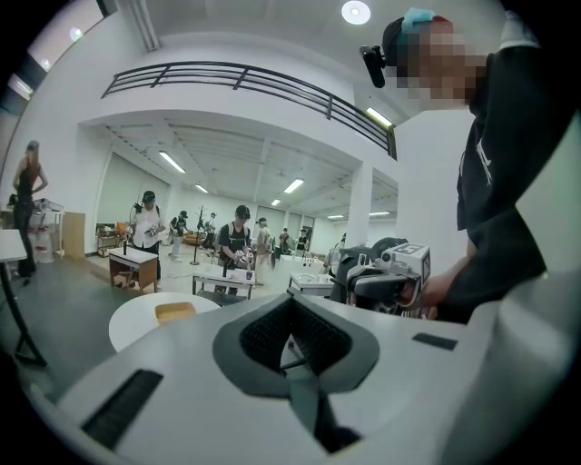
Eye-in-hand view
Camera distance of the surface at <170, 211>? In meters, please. 4.346 m
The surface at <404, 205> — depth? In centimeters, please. 210.4 cm
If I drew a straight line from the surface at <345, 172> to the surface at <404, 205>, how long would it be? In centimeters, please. 146.3 cm
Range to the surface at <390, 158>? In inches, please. 84.3 in
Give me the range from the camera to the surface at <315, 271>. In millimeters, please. 4608 mm
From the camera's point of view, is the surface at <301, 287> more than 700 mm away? Yes
